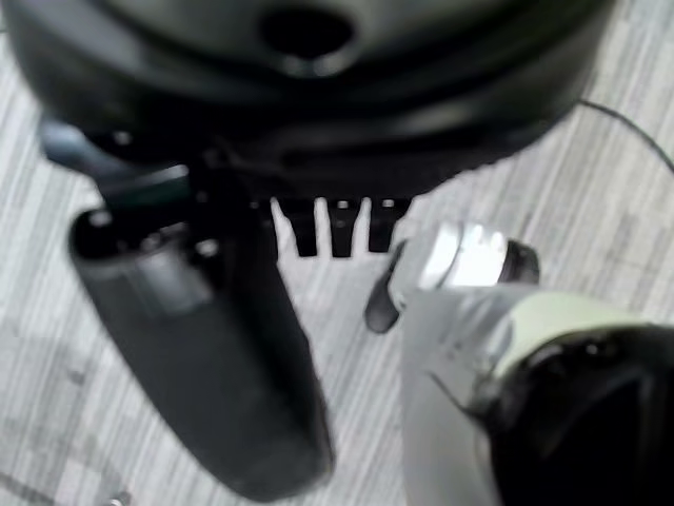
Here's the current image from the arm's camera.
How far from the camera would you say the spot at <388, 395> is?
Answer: The camera is 63.2 centimetres from the spot at <388, 395>.
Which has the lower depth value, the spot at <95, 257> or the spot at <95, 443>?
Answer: The spot at <95, 257> is closest.
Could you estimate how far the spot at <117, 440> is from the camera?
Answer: I'd estimate 66.5 centimetres.
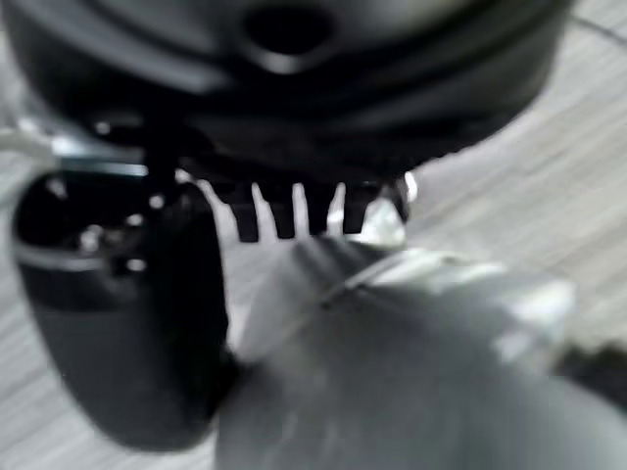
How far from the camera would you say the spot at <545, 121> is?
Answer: The camera is 55.5 centimetres from the spot at <545, 121>.
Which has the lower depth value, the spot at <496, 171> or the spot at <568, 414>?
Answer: The spot at <568, 414> is closest.
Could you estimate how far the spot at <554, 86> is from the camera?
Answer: I'd estimate 55.0 centimetres.
